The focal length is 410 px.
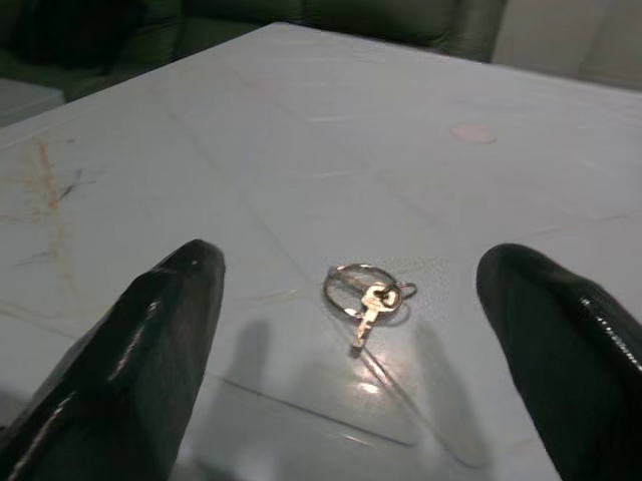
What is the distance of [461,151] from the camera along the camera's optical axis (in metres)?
0.397

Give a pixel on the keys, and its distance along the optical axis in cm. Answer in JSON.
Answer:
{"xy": [368, 296], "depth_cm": 21.6}

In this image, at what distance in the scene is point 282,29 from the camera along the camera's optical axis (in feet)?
2.720

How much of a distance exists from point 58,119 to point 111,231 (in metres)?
0.180

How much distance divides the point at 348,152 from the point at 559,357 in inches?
12.21

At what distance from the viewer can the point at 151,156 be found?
0.319 meters

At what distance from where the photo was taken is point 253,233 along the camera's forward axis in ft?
0.834

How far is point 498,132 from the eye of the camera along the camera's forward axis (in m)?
0.449

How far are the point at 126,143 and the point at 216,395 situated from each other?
0.805ft

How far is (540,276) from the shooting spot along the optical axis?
0.261 ft

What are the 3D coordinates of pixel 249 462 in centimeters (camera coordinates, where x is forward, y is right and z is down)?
(14.8, -2.6, 8.2)

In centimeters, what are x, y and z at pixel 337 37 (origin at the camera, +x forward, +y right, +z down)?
(83.4, 3.5, -40.6)

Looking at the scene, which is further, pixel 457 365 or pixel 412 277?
pixel 412 277

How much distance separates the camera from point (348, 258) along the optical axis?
0.245 m

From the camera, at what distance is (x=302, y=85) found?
1.659 ft

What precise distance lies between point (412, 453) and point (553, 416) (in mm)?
98

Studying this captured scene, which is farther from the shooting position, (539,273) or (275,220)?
(275,220)

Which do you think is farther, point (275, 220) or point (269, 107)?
point (269, 107)
